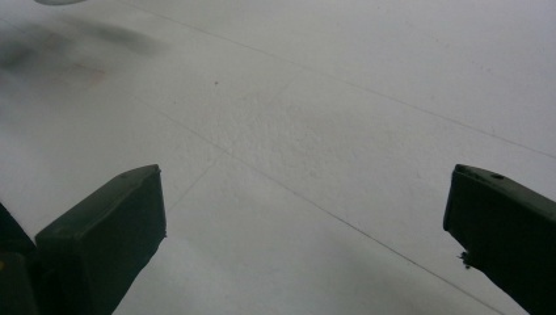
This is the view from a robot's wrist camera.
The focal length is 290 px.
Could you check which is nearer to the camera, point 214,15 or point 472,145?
Point 472,145

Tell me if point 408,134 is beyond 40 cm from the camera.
No

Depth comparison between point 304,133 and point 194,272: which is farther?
Point 304,133

